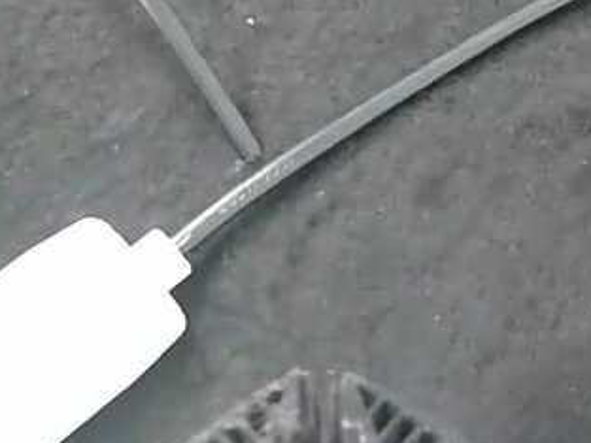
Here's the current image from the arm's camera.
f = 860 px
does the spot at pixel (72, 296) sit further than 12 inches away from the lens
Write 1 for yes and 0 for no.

0

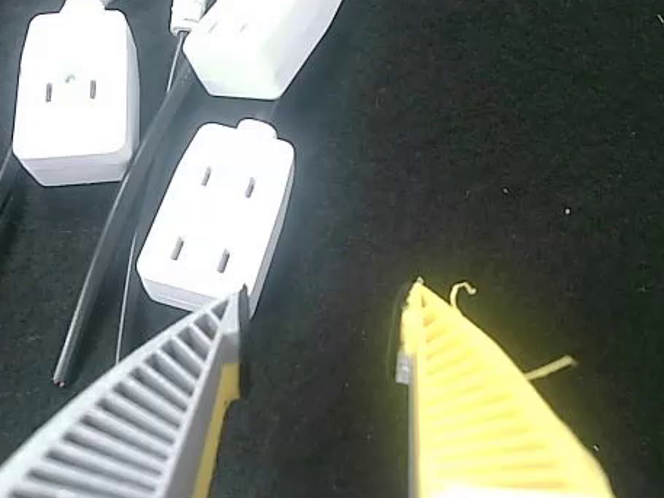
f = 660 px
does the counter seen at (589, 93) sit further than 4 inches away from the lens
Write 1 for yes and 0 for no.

1

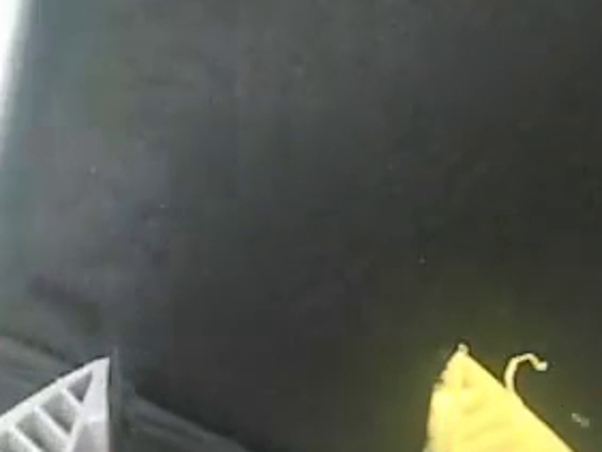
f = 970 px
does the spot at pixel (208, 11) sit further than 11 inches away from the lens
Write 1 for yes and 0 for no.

0

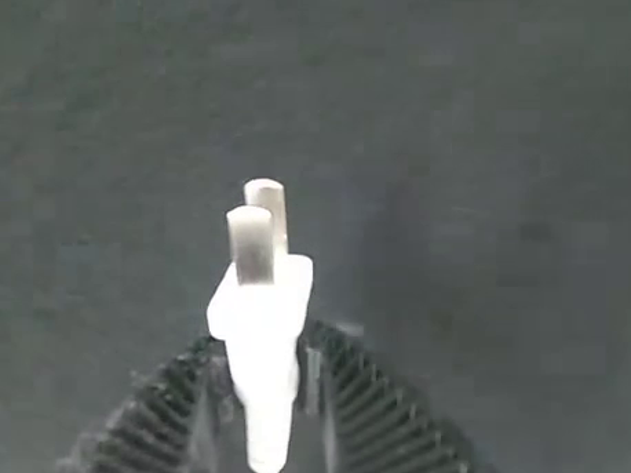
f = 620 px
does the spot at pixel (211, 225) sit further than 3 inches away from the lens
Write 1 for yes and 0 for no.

1

